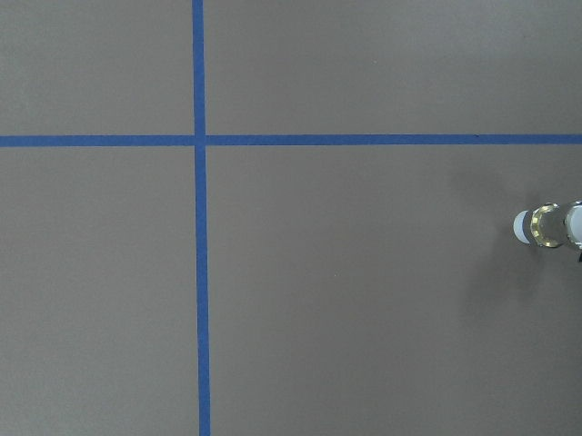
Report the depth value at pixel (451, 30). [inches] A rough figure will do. Close to 17 inches.
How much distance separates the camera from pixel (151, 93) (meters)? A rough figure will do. Close to 0.39 meters.
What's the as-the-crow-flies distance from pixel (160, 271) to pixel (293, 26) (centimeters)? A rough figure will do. ~26 centimeters
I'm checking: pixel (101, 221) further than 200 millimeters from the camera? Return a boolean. True
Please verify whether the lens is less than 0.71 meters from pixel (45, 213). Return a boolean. True
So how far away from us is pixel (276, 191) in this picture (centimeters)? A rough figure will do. It's 40 centimeters away.
